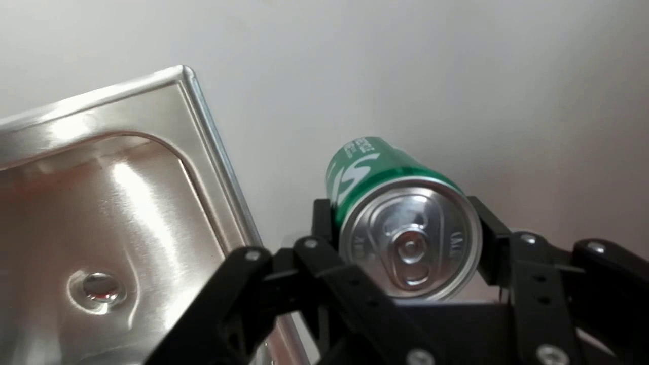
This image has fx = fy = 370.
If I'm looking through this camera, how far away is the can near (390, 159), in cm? Approx. 16.7 cm.
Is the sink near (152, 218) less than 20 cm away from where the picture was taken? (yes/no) No.
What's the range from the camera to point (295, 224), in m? Approx. 0.339 m.
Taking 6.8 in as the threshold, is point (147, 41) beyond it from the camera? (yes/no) Yes.
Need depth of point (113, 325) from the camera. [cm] Approx. 35.8 cm.
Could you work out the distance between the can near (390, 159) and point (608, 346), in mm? Approx. 99 mm.
